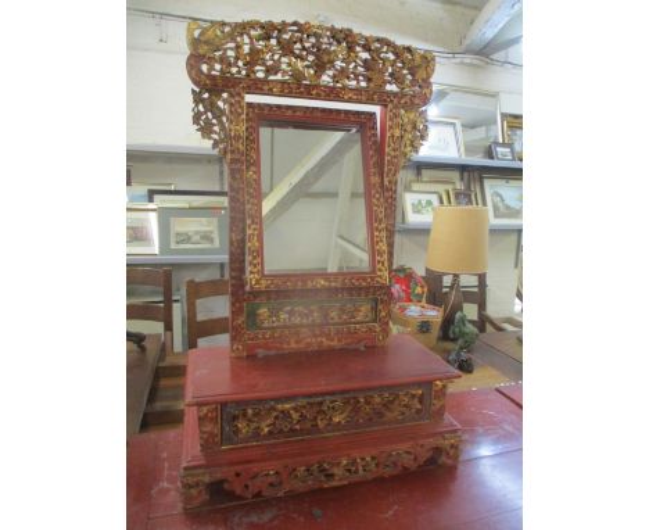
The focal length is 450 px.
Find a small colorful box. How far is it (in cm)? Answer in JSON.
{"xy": [419, 321], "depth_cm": 160.3}
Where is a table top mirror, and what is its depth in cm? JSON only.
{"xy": [309, 174], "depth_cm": 95.5}
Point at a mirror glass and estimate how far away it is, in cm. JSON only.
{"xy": [312, 199], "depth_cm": 98.2}
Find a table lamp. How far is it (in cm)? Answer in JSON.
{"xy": [456, 251], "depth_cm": 148.9}
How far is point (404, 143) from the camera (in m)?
0.96
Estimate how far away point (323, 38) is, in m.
0.90
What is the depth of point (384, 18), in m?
2.10
